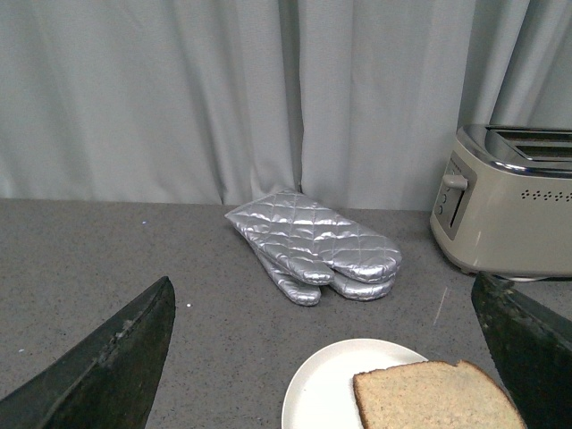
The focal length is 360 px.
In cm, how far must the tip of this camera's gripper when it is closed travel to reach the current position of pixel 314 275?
36.4

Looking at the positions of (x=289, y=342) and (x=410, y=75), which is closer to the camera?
(x=289, y=342)

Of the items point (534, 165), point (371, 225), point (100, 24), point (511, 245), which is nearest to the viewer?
point (534, 165)

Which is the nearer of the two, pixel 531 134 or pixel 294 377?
pixel 294 377

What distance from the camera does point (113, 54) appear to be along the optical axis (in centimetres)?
55.5

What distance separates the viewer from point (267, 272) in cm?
52.9

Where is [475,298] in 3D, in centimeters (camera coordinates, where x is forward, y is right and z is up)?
(9.8, 5.2, -2.2)

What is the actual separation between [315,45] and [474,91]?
0.28 metres

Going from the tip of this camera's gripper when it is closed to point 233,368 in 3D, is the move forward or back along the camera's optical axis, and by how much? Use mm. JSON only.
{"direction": "forward", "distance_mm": 297}

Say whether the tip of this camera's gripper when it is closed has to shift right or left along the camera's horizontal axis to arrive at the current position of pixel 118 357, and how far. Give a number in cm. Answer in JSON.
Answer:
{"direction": "left", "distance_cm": 4.3}

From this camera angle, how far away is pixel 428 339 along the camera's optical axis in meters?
0.44

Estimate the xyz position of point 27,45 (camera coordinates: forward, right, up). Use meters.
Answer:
(0.554, -0.405, 0.274)

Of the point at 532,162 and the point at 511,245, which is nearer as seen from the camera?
the point at 532,162

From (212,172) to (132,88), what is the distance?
19.1cm

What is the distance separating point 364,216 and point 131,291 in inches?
16.57

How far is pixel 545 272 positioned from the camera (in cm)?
51.5

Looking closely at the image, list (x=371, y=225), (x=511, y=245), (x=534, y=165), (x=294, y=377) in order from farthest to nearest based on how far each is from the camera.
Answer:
(x=371, y=225) > (x=511, y=245) > (x=534, y=165) > (x=294, y=377)

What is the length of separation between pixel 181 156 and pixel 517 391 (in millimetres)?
632

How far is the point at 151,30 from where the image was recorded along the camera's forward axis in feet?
1.74

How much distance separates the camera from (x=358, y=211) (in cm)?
69.8

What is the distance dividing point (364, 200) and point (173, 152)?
0.37m

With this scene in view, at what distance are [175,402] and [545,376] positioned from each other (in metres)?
0.37

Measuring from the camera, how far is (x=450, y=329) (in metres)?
0.46

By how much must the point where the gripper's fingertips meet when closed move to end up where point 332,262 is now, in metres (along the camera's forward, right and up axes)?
(0.402, 0.055, -0.042)

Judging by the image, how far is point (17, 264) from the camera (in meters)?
0.54

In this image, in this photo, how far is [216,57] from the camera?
1.849 ft

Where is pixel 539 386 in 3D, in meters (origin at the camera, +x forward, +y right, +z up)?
(0.076, 0.055, -0.036)
